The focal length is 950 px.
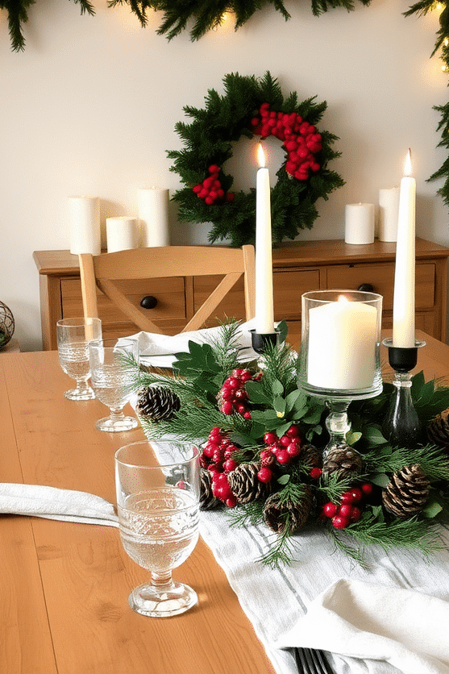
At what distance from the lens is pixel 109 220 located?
336cm

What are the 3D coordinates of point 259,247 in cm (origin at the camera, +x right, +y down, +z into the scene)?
(5, -12, 129)

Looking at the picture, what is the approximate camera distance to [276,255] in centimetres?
334

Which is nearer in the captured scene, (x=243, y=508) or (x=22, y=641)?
(x=22, y=641)

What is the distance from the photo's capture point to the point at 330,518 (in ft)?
3.60

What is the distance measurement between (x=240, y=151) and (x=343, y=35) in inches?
23.1

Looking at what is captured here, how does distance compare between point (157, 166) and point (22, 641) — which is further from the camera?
point (157, 166)

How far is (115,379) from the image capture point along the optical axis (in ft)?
4.80

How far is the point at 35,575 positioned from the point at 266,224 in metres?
0.55

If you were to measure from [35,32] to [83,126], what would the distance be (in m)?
0.37

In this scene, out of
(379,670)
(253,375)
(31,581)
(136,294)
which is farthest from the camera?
(136,294)

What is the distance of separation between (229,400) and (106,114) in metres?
2.45

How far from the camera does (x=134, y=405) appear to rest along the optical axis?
1.45 m

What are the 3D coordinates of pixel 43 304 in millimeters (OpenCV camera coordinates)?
(-610, -111, 3207)

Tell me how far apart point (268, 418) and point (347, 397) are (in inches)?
4.7

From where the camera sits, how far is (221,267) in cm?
235

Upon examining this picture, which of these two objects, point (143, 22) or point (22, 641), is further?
point (143, 22)

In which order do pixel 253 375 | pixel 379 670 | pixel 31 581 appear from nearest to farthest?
pixel 379 670, pixel 31 581, pixel 253 375

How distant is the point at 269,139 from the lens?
358 cm

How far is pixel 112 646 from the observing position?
92cm

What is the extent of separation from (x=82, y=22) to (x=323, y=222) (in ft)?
3.85

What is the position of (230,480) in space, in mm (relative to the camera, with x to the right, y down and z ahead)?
(8, 171, 1137)

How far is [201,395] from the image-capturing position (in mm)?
1334
